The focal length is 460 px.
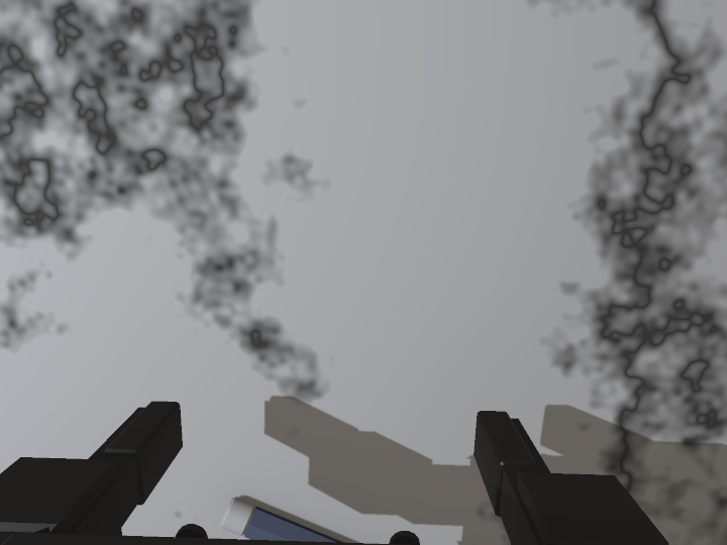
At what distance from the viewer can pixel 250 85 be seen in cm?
14.3

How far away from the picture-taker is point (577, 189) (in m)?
0.144

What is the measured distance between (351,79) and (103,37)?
0.077 metres

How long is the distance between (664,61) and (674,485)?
0.456ft

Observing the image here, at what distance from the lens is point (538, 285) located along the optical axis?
150mm

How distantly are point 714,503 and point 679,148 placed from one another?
0.398 ft

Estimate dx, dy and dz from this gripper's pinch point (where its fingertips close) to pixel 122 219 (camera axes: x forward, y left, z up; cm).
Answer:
(2.2, 6.9, 6.1)

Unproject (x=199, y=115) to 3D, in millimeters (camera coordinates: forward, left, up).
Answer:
(145, 51, 49)

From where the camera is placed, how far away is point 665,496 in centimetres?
16.0

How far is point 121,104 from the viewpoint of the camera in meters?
0.146

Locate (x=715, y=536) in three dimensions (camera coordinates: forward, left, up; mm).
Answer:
(162, -123, -92)

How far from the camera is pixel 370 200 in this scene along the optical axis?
0.483 ft

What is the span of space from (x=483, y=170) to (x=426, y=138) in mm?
20

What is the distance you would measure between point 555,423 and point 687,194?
8.4 centimetres

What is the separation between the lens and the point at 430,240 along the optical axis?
0.488 feet

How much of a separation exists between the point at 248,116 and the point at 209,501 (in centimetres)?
13.6

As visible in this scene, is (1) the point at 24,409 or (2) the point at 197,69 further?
(1) the point at 24,409

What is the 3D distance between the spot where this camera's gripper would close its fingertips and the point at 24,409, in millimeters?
117

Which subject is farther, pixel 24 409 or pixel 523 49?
pixel 24 409

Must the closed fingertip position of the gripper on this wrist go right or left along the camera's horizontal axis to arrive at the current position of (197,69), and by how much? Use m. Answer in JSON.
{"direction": "left", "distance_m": 0.041}

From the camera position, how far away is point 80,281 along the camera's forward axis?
0.156 meters

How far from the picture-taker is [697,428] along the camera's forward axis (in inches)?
6.13

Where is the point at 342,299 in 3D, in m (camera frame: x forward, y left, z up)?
(0.153, 0.007, -0.009)
